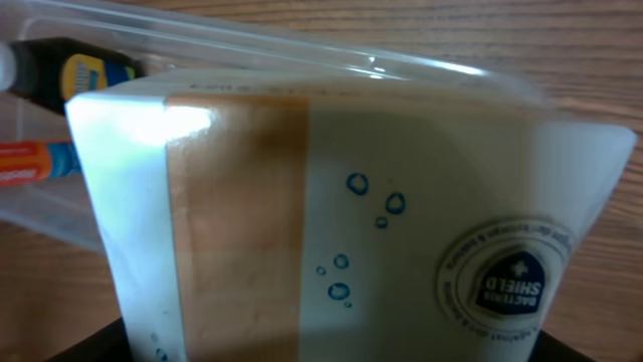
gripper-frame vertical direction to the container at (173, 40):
up
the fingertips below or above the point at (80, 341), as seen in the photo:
above
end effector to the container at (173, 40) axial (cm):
21.7
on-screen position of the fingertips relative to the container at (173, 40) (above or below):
below
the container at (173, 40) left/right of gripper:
left
